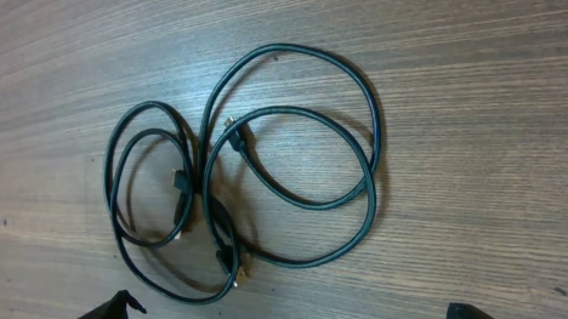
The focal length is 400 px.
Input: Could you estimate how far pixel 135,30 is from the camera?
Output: Maybe 382 millimetres.
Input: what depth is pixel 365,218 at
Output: 266 millimetres, roughly.
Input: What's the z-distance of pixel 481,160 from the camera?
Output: Roughly 239 millimetres.
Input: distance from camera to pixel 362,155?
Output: 266 millimetres, roughly.
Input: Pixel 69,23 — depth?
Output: It's 430 millimetres away.
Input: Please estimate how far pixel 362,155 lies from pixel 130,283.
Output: Straight line: 270 millimetres.
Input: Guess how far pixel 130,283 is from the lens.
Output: The depth is 388 millimetres.
